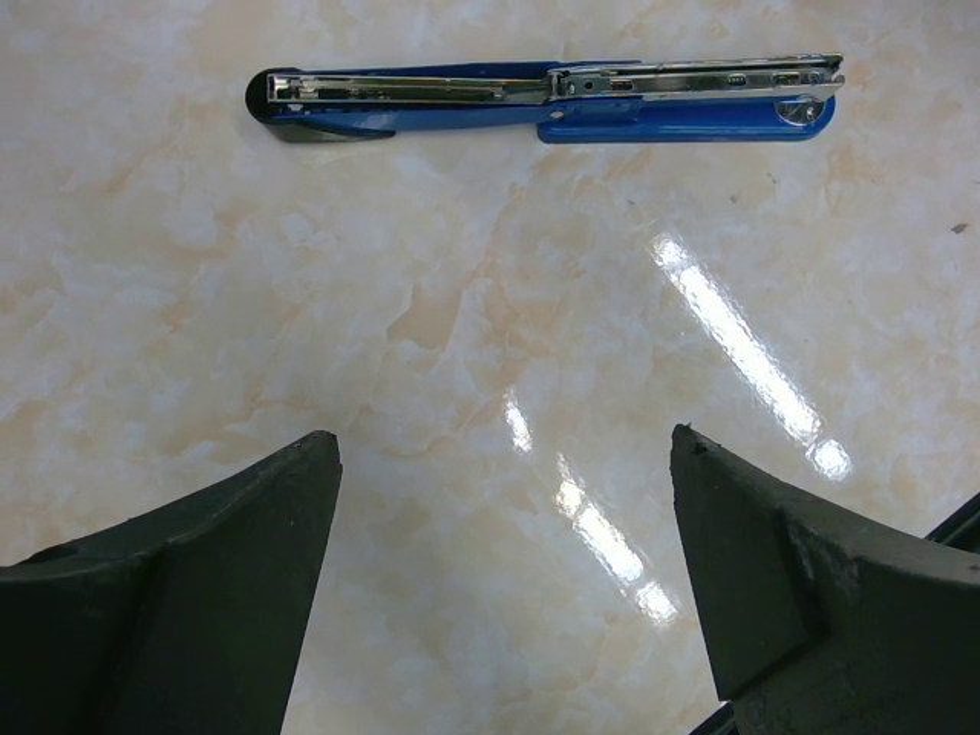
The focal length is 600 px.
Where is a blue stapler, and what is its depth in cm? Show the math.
Location: (777, 98)
Edges: (252, 111), (833, 96)
Size in the image = √((833 - 252)² + (111 - 96)²) = 581 px
True size ≈ 27.7 cm
Depth = focal length · true size / size in the image = 600 · 27.7 / 581 = 28.6 cm
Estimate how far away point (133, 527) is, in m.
0.088
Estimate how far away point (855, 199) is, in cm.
31.0
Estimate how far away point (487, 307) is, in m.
0.300
